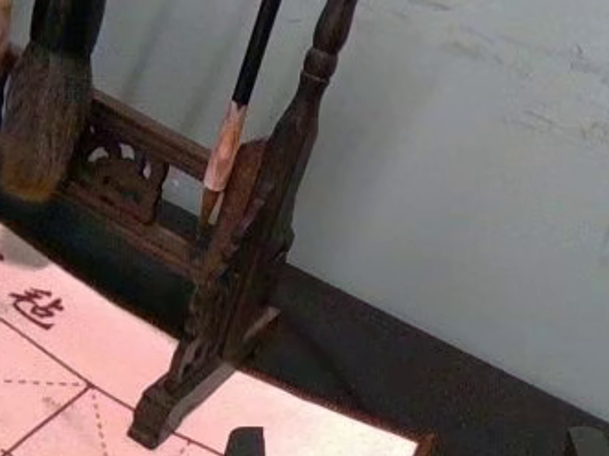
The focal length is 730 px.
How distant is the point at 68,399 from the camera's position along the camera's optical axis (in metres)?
0.310

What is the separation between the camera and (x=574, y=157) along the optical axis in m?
0.364

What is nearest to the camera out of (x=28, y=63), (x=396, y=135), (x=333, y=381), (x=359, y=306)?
(x=28, y=63)

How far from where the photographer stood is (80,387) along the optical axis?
318mm

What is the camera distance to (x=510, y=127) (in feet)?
1.223

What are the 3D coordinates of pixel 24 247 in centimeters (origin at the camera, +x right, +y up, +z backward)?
(-13.8, -1.0, -37.7)

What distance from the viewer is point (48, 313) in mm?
347

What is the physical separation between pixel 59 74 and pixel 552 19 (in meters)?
0.231

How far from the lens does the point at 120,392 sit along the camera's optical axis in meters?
0.324

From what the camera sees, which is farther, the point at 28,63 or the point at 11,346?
the point at 11,346

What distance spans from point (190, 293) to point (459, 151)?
16.3 cm

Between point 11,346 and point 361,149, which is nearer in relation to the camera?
point 11,346

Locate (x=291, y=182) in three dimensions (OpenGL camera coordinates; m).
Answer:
(-0.005, 0.018, -0.291)

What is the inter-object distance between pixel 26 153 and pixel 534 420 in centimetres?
28.2

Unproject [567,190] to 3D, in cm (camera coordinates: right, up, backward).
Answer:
(13.9, 2.0, -37.0)

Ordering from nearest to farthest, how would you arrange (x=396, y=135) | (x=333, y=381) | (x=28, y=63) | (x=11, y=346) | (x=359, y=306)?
1. (x=28, y=63)
2. (x=11, y=346)
3. (x=333, y=381)
4. (x=396, y=135)
5. (x=359, y=306)

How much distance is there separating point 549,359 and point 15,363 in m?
0.272

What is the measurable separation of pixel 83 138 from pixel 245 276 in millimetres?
97

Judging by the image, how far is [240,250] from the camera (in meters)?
0.294

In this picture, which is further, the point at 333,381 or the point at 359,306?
the point at 359,306

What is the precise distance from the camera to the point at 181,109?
0.456 meters

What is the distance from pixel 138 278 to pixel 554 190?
224mm

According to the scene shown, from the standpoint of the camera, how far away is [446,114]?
0.384 metres
